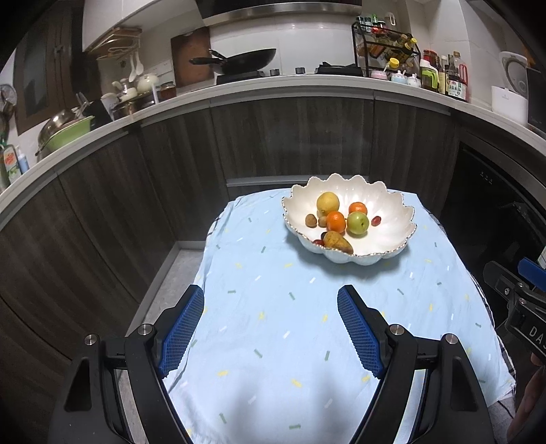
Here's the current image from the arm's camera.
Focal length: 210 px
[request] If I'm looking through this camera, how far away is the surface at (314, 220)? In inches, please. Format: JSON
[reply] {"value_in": 17.5}
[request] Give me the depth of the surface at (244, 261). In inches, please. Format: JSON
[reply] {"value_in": 15.7}
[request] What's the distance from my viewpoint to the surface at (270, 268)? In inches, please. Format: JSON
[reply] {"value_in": 15.0}
